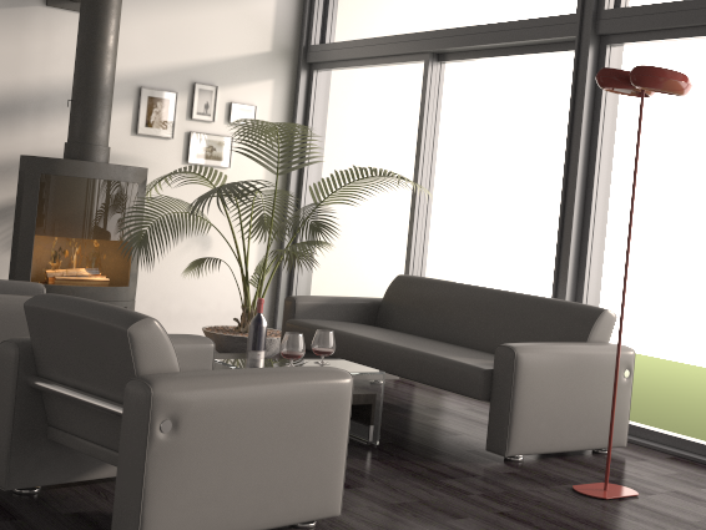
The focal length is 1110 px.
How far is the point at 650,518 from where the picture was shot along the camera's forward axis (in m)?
4.29

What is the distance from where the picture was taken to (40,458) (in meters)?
3.96

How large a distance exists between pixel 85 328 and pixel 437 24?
21.9 feet

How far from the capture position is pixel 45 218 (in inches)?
285

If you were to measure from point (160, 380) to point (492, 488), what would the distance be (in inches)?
70.2

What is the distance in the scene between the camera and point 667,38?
5799mm

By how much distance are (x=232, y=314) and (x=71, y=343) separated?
16.8ft

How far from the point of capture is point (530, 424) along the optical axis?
16.7 ft

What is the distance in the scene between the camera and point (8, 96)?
25.2ft

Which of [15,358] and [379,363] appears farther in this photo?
[379,363]

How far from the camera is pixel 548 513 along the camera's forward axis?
14.0 feet

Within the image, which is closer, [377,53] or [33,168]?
[33,168]

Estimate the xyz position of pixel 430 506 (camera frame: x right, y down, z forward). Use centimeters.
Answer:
(30, 91, 422)

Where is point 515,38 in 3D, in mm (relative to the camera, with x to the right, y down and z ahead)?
(1008, -1408, 6746)

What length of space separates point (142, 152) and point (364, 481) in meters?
4.40

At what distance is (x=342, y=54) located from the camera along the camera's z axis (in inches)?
330

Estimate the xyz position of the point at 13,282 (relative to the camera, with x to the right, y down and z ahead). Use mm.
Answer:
(-1786, 88, 6006)

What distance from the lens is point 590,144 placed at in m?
6.25

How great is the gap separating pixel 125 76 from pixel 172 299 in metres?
1.70

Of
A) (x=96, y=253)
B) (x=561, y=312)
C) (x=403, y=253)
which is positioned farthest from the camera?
(x=403, y=253)

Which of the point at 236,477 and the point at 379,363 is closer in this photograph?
the point at 236,477

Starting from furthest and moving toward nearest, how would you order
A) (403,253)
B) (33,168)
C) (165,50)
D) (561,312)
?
(403,253) → (165,50) → (33,168) → (561,312)

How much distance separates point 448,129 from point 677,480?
533cm
